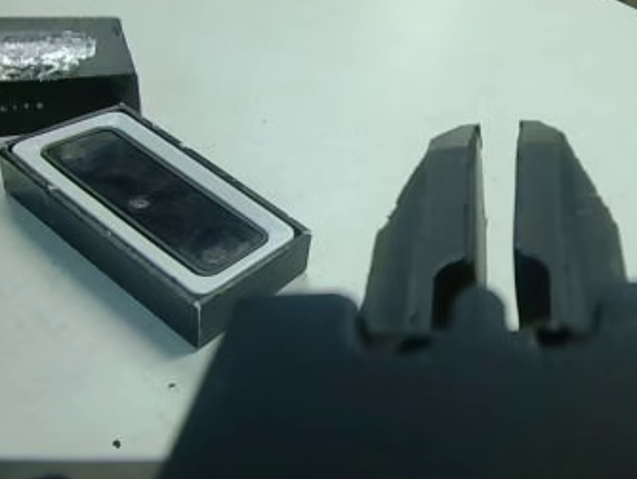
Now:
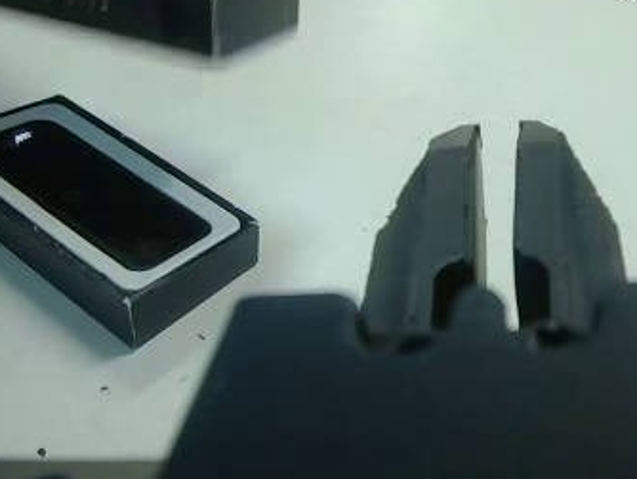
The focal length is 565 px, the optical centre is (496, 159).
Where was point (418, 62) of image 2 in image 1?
[448, 76]
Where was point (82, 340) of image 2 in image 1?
[149, 339]
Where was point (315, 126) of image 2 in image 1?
[353, 138]
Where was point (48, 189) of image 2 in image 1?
[118, 196]
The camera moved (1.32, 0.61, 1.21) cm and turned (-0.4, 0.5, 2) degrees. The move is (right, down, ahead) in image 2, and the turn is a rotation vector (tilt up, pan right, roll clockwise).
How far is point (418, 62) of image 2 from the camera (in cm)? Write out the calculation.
Same point in image 1: (448, 76)
Lens distortion: small
Corrected for the turn = (448, 76) rotated by (0.4, -0.5, -2) degrees = (440, 74)
Shift in x = 440 - 418 = 22 px
Pixels from centre = 440 - 496 = -56 px
Depth = (focal length * move right - pixels from centre * move ahead) / shift = (565 * 1.32 - (-56) * 1.21) / 22 = (745.8 - (-67.76)) / 22 = 813.56 / 22 = 37.0 cm
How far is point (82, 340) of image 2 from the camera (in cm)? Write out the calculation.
Same point in image 1: (149, 339)
Lens distortion: small
Corrected for the turn = (149, 339) rotated by (0.4, -0.5, -2) degrees = (149, 348)
Shift in x = 149 - 82 = 67 px
Pixels from centre = 149 - 496 = -347 px
Depth = (focal length * move right - pixels from centre * move ahead) / shift = (565 * 1.32 - (-347) * 1.21) / 67 = (745.8 - (-419.87)) / 67 = 1165.67 / 67 = 17.4 cm
